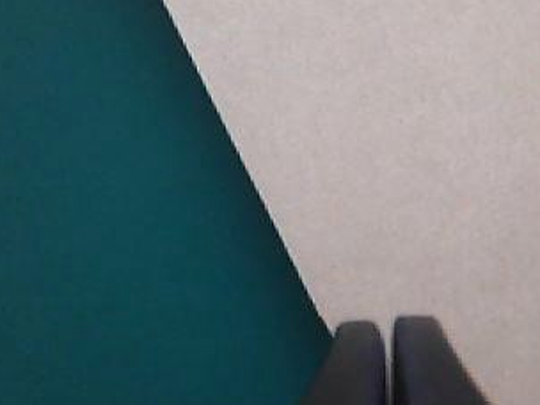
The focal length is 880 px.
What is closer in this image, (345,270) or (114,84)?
(345,270)

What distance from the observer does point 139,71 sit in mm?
290

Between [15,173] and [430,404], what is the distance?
0.236 metres

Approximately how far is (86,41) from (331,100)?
3.51 inches

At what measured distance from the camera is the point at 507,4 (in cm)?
25.0

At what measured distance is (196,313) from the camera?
11.05 inches

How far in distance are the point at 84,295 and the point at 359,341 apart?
0.199 m

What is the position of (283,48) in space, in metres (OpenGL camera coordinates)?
(0.004, 0.046, -0.263)

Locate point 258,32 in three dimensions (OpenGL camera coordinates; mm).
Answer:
(-4, 51, -264)

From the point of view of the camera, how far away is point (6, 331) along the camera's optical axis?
0.303 metres

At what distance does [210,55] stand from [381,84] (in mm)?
51

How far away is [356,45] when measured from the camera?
10.28 inches

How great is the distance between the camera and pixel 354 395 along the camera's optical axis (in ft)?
0.311

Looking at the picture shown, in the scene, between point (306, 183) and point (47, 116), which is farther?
point (47, 116)

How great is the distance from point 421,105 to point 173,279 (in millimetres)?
96

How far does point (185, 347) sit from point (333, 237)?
0.063m

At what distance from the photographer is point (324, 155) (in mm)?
256

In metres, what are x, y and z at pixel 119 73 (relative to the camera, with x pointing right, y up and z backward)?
(-0.048, 0.042, -0.292)

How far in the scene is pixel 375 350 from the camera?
0.105 metres

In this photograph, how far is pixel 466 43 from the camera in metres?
0.254
